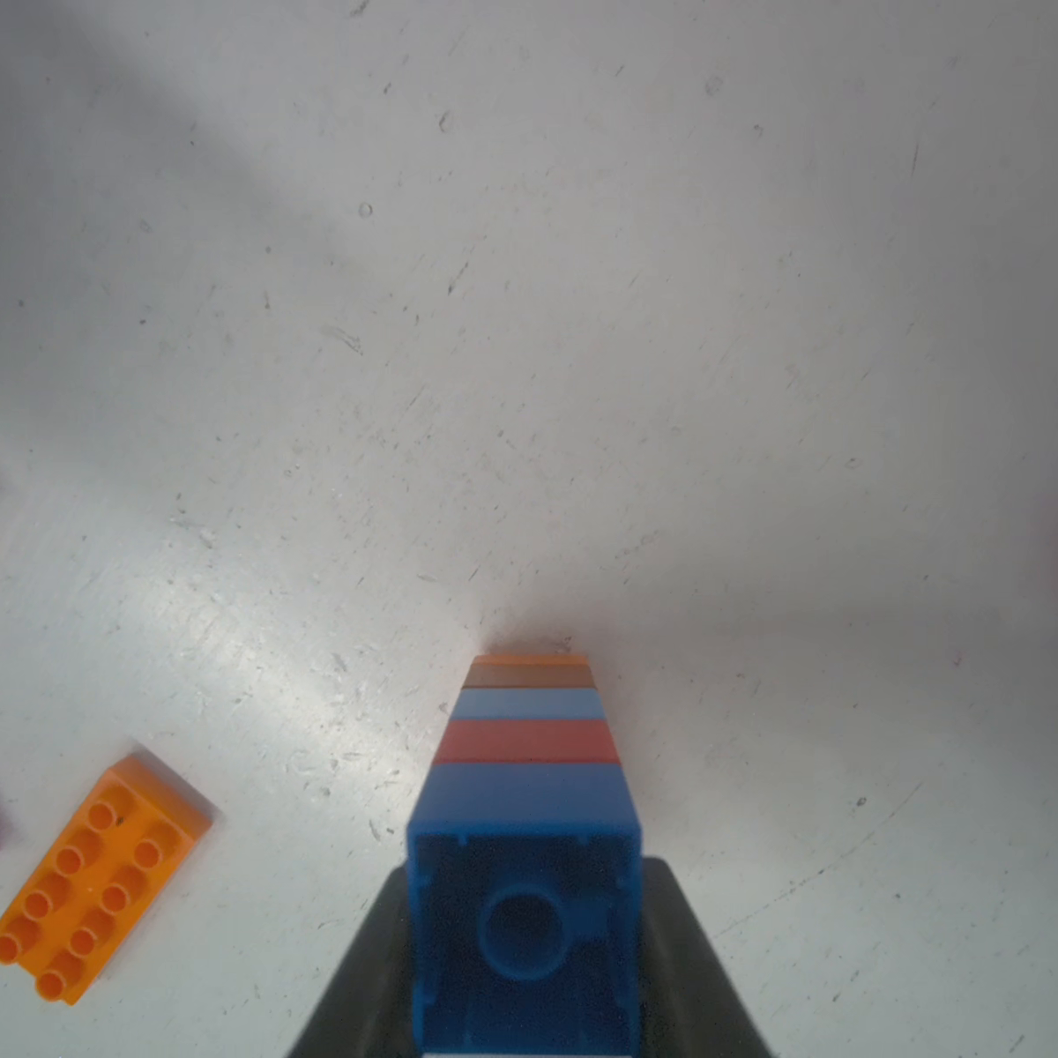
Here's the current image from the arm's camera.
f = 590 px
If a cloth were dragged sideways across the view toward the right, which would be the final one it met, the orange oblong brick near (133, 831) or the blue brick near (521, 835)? The blue brick
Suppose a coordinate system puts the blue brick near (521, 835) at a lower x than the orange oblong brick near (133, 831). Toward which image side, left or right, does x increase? Left
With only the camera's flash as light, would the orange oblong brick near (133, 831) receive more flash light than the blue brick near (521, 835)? No
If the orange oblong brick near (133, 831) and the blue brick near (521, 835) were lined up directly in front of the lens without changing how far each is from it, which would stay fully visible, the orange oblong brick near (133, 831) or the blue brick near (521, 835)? The blue brick
